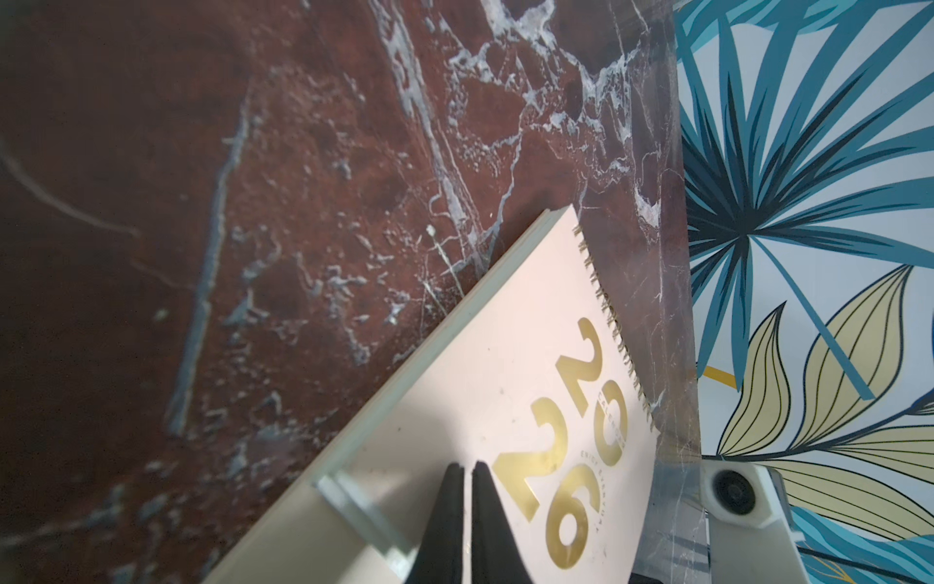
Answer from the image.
Q: Which horizontal and vertical shift centers the end effector on the peach cover at (505, 354)? Give it in cm.
A: 1.4 centimetres to the right, 1.4 centimetres up
Q: Looking down the gripper's axis, how far ahead of the tips is the peach cover at (505, 354)? Give it in cm.
A: approx. 3.5 centimetres
